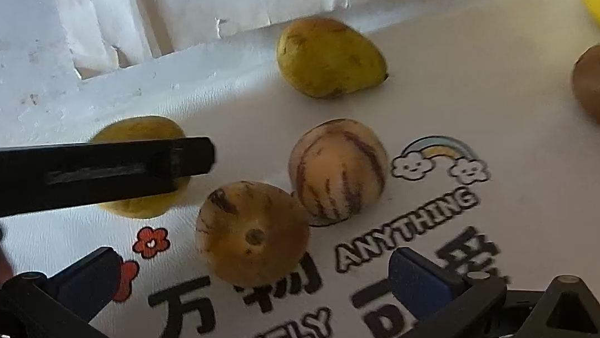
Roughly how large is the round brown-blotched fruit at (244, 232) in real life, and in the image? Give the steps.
Physical size ≈ 5.0 cm
Opposite edges: (197, 219), (306, 250)
Size in the image = √((306 − 197)² + (250 − 219)²) = 113 px
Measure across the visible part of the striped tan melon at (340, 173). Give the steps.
Physical size ≈ 4.6 cm
Opposite edges: (313, 128), (362, 209)
Size in the image = √((362 − 313)² + (209 − 128)²) = 95 px
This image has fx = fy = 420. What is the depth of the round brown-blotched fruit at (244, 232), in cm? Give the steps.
Distance = focal length × physical size / size in the image = 420 × 5.0 / 113 = 18.6 cm
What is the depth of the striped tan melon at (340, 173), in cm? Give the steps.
Distance = focal length × physical size / size in the image = 420 × 4.6 / 95 = 20.3 cm
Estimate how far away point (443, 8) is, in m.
0.324
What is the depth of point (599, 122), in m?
0.209
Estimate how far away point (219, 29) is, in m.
0.268
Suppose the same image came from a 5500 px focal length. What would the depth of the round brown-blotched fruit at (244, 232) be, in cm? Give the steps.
Distance = focal length × physical size / size in the image = 5500 × 5.0 / 113 = 243.4 cm
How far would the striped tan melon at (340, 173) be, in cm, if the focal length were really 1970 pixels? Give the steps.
Distance = focal length × physical size / size in the image = 1970 × 4.6 / 95 = 95.4 cm
